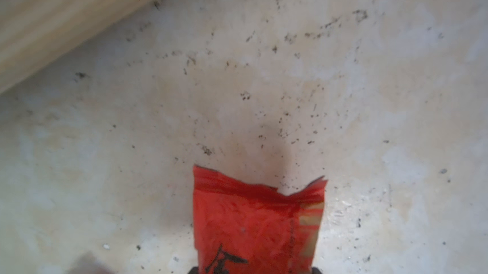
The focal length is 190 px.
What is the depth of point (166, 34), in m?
0.086
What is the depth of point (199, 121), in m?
0.095
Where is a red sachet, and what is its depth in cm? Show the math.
Position in the image: (256, 227)
Opposite edges: (195, 244), (313, 255)
Span in pixels = √((313 − 195)² + (255 − 244)²) = 119 px
Real span ≈ 4.5 cm
Depth = focal length × real span / span in pixels = 190 × 4.5 / 119 = 7.2 cm
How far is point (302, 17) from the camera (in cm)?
8.2
